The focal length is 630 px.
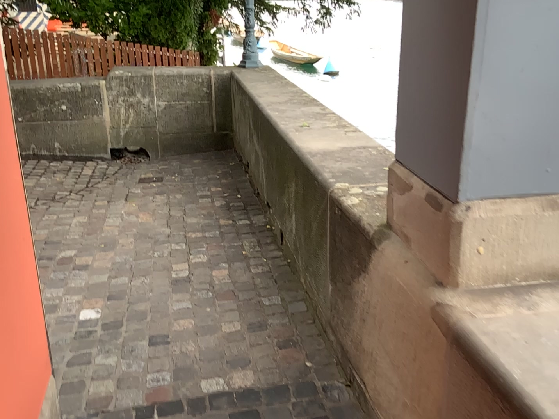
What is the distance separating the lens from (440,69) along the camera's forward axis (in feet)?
4.99

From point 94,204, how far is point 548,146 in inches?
146

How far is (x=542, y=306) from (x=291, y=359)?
4.07 feet

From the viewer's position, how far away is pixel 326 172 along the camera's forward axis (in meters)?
2.59

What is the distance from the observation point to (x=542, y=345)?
4.27ft

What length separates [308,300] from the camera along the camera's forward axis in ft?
9.64

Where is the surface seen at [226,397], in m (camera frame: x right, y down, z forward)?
(-0.19, 0.68, 2.27)

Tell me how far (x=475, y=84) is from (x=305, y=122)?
2189 mm

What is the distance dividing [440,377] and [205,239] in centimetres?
252

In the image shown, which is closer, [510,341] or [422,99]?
[510,341]

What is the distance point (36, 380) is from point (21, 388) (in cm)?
16

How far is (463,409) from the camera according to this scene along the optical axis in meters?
1.36

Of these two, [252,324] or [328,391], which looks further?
[252,324]

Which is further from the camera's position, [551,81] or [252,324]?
[252,324]

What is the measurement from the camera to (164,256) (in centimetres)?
356

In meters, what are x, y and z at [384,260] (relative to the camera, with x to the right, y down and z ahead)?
(0.32, 0.15, 1.88)

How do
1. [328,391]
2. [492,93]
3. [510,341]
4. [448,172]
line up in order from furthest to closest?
[328,391], [448,172], [492,93], [510,341]

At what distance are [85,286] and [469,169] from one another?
7.54 ft

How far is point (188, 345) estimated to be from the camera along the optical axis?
2625 mm

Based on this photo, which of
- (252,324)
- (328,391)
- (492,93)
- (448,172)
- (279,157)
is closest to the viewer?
(492,93)

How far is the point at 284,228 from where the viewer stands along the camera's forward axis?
3.51 metres

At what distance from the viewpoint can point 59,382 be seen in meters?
2.29

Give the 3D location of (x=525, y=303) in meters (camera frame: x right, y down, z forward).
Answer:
(0.58, 0.22, 1.48)
